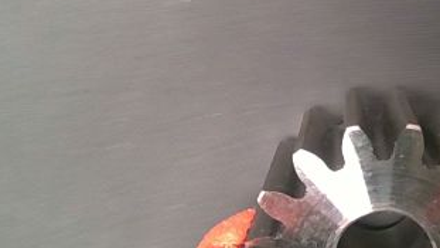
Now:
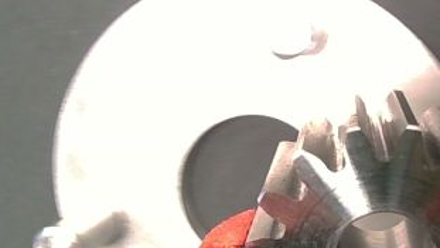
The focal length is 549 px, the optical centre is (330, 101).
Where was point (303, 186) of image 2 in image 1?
moved
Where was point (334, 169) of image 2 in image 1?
moved
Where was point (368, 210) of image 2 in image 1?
moved
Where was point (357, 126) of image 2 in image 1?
moved
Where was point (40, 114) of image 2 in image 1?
out of view
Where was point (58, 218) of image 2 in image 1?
out of view
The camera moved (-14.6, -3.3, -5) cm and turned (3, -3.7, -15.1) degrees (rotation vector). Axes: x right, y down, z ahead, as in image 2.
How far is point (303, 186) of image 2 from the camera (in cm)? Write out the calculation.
Same point in image 1: it moved, so can't triangulate
Depth ≈ 8.1 cm
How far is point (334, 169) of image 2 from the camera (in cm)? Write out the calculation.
Same point in image 1: it moved, so can't triangulate
Depth ≈ 7.9 cm
